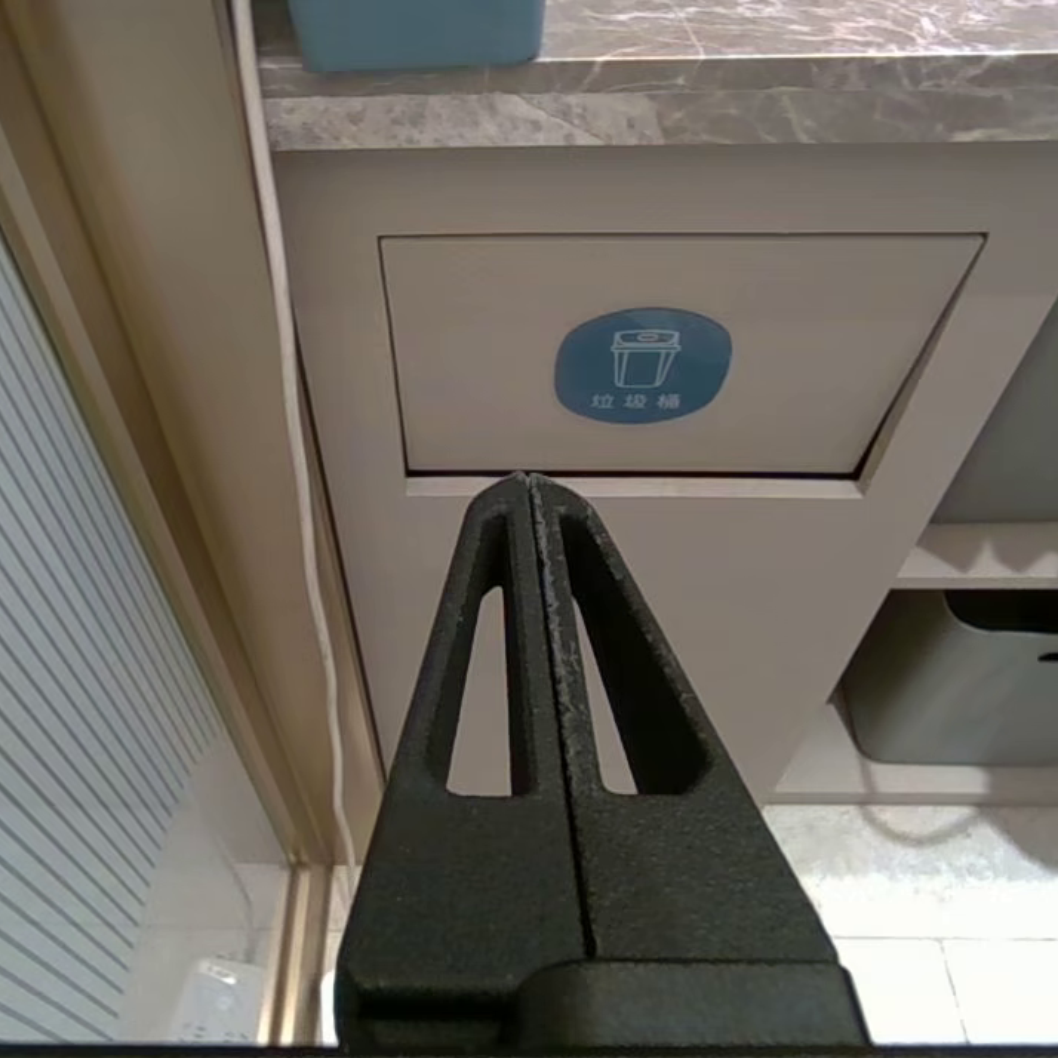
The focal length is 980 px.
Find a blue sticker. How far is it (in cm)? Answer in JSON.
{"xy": [645, 357], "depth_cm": 55.9}
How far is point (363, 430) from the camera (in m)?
0.601
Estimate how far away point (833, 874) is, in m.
1.044
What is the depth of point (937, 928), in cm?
100.6
